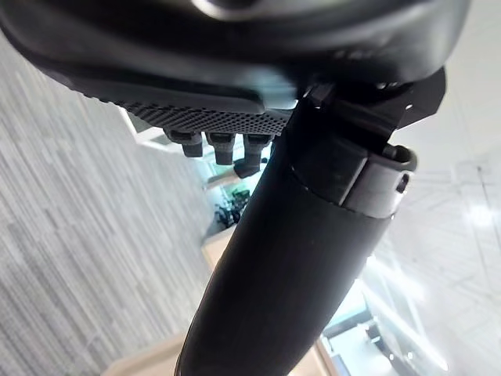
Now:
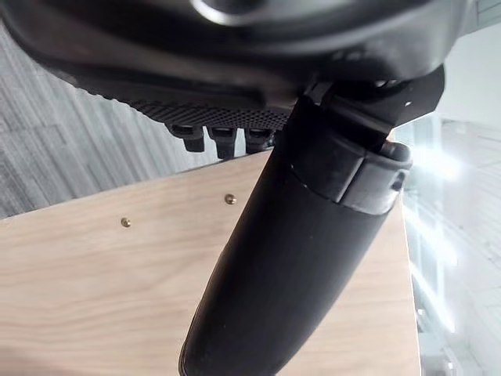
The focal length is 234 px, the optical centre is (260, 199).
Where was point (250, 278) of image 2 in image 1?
on the gripper
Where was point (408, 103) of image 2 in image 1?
on the gripper
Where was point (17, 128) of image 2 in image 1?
out of view
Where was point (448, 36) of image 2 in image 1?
on the gripper
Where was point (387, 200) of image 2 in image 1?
on the gripper
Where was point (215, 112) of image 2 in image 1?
on the gripper
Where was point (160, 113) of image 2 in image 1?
on the gripper
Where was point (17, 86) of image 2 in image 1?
out of view
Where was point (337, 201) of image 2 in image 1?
moved
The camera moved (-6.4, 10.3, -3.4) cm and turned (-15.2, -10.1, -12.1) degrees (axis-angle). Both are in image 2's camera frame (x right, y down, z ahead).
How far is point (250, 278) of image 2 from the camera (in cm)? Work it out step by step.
Match in image 1: it moves with the camera, so can't triangulate
Depth by eye ≈ 7.0 cm
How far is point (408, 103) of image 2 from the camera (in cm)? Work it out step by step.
Match in image 1: it moves with the camera, so can't triangulate
Depth by eye ≈ 6.2 cm
